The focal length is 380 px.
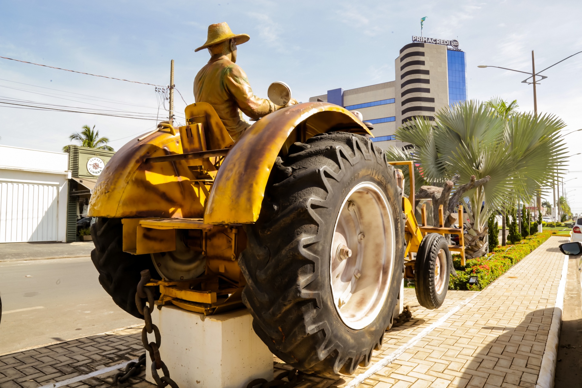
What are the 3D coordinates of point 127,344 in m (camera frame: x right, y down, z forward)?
(-1.74, 1.59, 4.01)

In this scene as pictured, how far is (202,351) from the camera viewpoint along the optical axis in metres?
2.47

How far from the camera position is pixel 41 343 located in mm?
4258

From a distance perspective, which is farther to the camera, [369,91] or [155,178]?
[369,91]

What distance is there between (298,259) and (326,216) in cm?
29

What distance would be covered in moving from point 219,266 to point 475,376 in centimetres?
220

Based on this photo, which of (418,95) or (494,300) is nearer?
(494,300)

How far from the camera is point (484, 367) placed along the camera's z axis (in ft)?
10.5

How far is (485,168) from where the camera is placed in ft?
32.0

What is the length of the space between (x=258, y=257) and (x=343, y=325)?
0.71m

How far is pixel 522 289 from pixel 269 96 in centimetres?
679

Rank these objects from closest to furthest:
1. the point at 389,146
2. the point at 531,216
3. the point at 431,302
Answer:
the point at 431,302 < the point at 389,146 < the point at 531,216

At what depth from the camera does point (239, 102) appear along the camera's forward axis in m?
2.89

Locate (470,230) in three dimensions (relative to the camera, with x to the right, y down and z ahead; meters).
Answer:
(5.21, 1.07, 10.98)

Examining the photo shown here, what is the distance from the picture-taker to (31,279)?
29.9 ft

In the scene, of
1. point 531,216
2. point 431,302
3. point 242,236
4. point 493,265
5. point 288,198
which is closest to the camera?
point 288,198

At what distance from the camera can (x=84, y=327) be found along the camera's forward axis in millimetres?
4938

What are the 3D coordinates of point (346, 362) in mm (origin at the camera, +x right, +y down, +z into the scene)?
(319, 968, 2178)

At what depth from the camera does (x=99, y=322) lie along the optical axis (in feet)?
17.1

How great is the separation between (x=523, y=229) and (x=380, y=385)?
27646mm

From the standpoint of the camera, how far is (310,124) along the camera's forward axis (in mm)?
2807

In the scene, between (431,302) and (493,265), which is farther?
(493,265)

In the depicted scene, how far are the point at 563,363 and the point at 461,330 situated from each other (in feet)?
3.33
